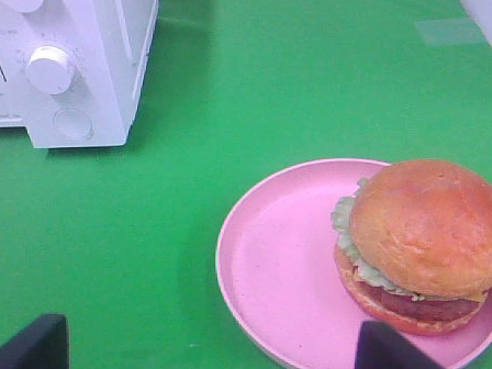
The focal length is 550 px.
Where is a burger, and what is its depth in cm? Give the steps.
Position in the image: (424, 244)
Opposite edges: (359, 305), (484, 180)
Apparent span = √((484 − 359)² + (305 − 180)²) = 177 px
Actual span ≈ 11.6 cm
Distance from the camera = focal length × actual span / apparent span = 550 × 11.6 / 177 = 36.0 cm
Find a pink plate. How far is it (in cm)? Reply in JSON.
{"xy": [287, 271], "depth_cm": 43.1}
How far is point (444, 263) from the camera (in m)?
0.33
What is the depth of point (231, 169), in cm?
52.0
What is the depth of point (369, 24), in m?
0.68
